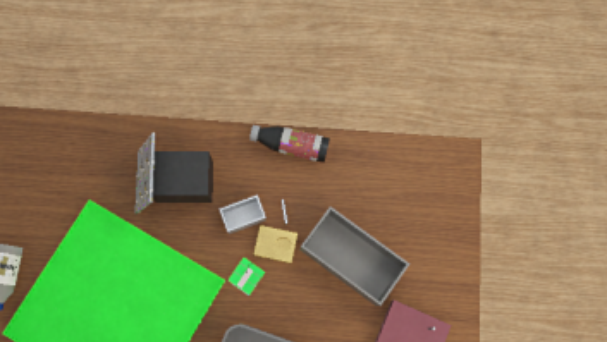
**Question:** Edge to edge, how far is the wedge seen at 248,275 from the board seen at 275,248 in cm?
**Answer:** 1.4 cm

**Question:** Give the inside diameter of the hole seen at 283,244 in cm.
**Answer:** 2.8 cm

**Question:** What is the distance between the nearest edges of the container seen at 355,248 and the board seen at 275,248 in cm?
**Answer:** 1.0 cm

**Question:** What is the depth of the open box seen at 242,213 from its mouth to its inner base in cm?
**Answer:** 3.6 cm

